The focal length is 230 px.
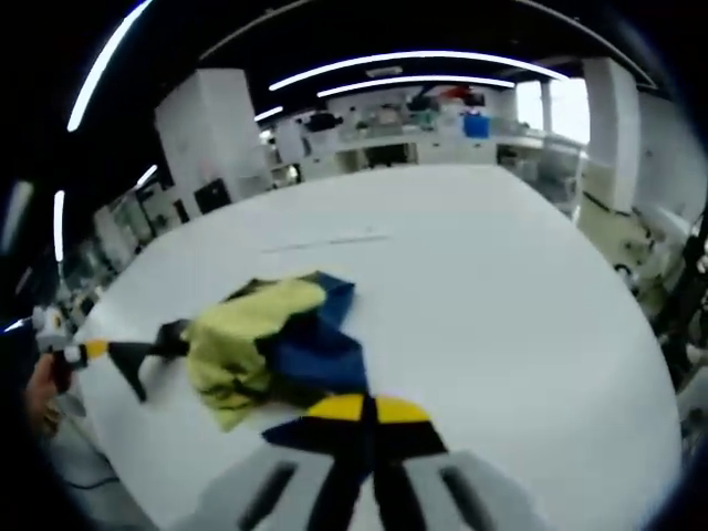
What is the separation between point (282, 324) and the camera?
215 mm

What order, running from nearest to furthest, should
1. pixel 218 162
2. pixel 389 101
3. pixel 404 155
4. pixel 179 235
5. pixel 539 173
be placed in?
pixel 179 235
pixel 539 173
pixel 218 162
pixel 404 155
pixel 389 101

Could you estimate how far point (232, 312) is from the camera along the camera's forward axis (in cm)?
21.0

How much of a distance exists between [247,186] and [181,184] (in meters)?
1.003

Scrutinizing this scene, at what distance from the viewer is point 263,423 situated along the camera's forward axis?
19.3 centimetres

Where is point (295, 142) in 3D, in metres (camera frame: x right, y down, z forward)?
(-0.709, -1.505, 2.002)

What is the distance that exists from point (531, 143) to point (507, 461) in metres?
3.025

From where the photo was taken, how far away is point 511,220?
1.325ft

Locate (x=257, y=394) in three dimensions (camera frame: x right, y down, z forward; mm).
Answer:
(-118, 119, 216)

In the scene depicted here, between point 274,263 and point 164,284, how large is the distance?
446 mm

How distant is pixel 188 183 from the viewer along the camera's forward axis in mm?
2148

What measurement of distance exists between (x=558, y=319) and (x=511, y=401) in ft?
0.435

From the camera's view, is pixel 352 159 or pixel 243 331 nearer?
pixel 243 331

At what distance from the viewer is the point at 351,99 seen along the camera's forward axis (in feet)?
15.110

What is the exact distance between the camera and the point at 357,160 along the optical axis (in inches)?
105.62

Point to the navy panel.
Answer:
[315,349]

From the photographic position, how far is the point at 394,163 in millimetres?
2927

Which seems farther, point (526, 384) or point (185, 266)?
point (185, 266)
